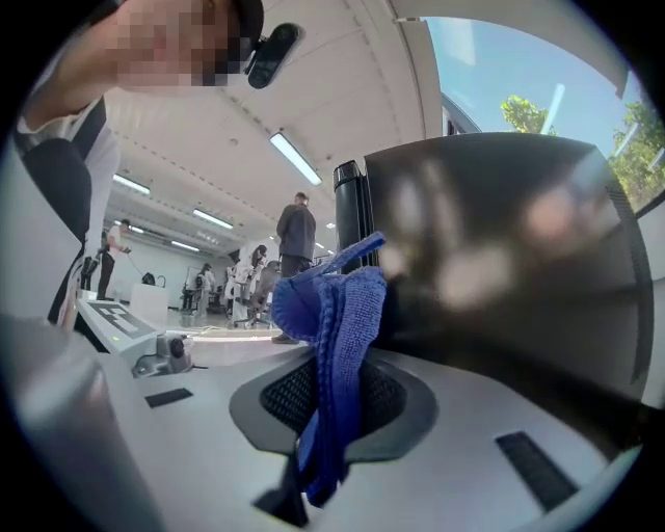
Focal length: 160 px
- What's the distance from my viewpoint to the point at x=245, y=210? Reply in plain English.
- Measured from the camera, the point at x=245, y=210 is 3.88 meters away.
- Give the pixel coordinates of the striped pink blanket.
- No striped pink blanket in view, so I can't say.
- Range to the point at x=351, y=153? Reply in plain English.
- Seen from the camera, the point at x=351, y=153 lies at a depth of 2.48 meters.
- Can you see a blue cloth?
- Yep.
